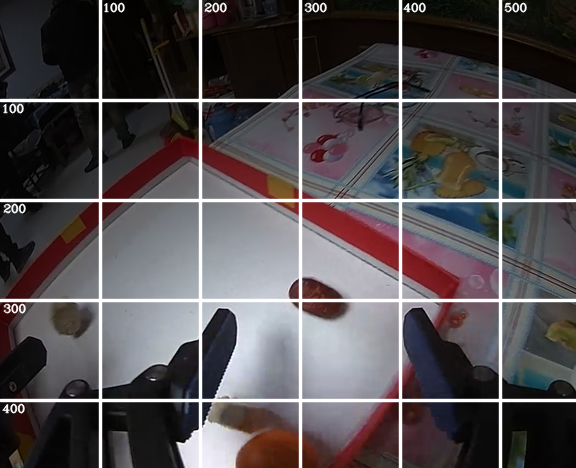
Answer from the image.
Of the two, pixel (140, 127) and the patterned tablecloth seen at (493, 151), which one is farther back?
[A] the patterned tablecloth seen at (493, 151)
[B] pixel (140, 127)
[B] pixel (140, 127)
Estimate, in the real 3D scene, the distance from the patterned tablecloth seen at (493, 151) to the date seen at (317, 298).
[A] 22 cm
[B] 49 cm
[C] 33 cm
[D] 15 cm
[A] 22 cm
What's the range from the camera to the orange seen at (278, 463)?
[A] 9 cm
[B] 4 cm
[A] 9 cm
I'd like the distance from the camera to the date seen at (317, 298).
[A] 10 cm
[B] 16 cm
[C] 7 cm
[B] 16 cm
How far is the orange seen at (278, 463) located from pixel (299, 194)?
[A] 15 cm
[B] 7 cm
[A] 15 cm
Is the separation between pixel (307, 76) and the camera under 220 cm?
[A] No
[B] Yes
[B] Yes
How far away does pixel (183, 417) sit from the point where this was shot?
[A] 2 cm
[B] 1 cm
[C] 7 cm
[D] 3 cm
[C] 7 cm
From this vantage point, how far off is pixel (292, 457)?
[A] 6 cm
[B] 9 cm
[B] 9 cm
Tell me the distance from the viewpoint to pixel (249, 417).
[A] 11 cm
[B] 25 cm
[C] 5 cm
[A] 11 cm
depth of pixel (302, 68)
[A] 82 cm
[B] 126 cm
[B] 126 cm
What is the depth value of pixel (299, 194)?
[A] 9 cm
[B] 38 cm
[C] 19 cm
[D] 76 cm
[C] 19 cm
